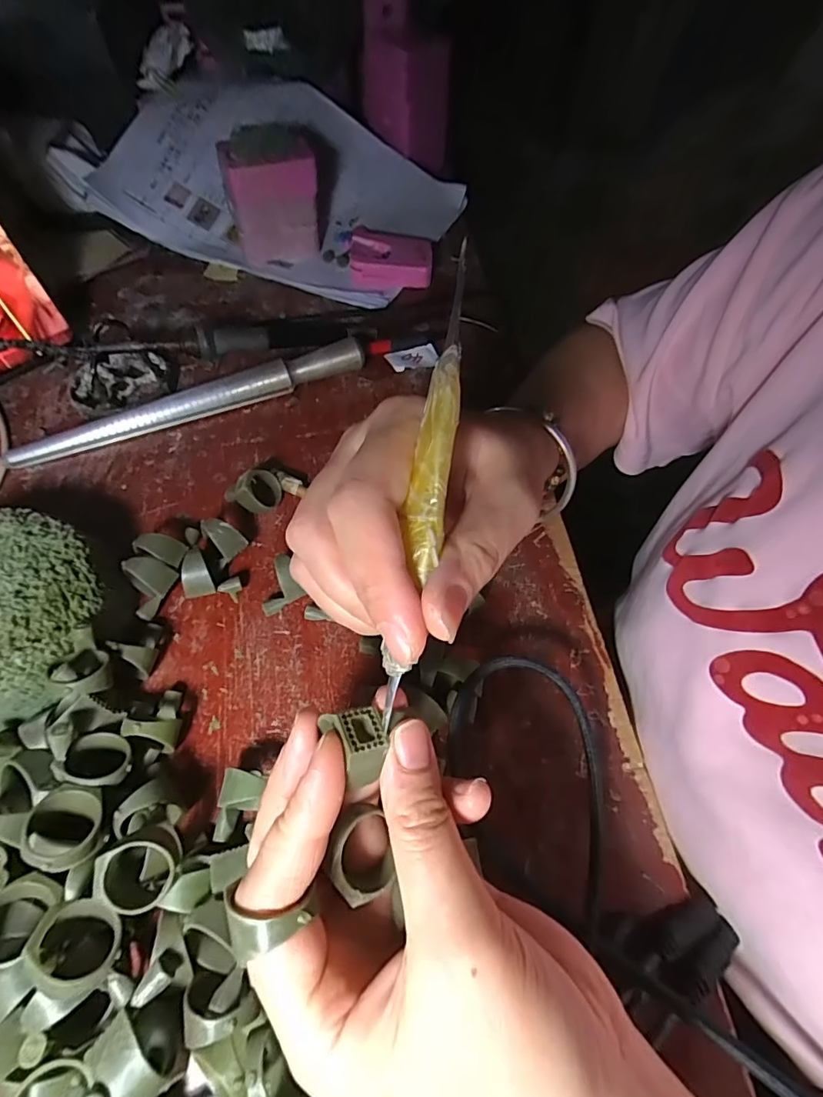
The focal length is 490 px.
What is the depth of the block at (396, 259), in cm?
43.4
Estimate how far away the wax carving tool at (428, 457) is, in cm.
15.1
